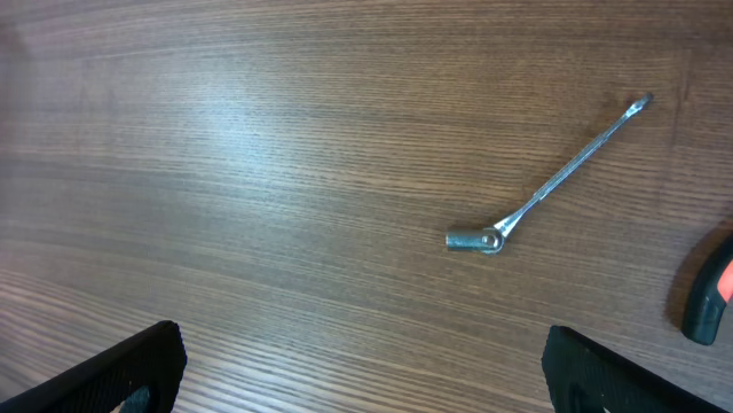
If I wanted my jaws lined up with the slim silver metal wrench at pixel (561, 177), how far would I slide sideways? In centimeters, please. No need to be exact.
12 cm to the right.

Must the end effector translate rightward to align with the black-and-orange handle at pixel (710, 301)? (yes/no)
Yes.

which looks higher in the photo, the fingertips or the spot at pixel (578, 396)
The fingertips.

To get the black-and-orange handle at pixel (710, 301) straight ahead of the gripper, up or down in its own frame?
Down.

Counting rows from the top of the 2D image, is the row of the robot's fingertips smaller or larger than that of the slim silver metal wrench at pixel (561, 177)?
Larger.

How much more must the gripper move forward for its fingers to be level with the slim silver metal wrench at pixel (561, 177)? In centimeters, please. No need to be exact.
14 cm.

